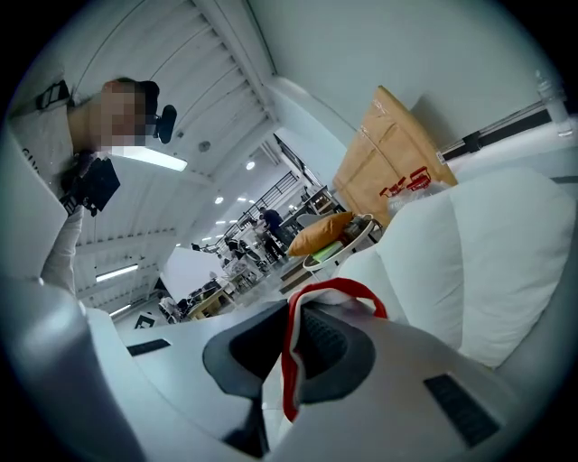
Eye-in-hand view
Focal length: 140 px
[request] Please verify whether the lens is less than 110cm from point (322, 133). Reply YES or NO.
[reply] NO.
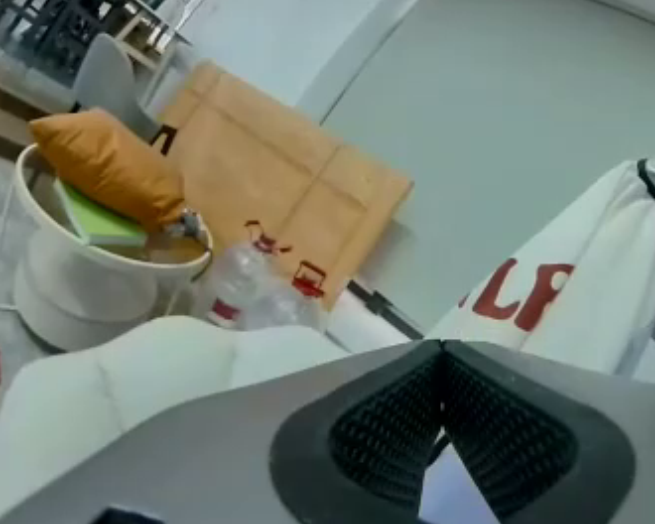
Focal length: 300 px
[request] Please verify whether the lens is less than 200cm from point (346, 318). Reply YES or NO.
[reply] YES.
